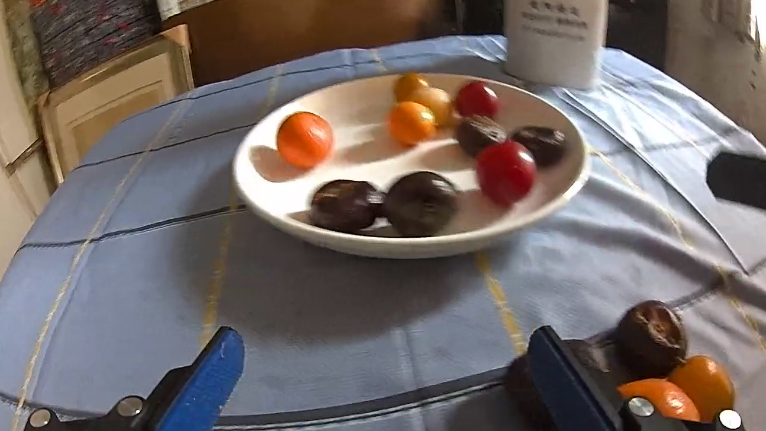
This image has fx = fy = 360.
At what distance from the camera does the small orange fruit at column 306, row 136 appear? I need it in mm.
Approximately 257 mm.

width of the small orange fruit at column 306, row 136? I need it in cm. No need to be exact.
Around 4 cm, I'd say.

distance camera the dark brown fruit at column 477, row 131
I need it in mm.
Somewhere near 252 mm.

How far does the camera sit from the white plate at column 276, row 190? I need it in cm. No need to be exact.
Estimated at 24 cm.

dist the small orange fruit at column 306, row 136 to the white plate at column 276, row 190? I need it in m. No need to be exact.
It's about 0.05 m.

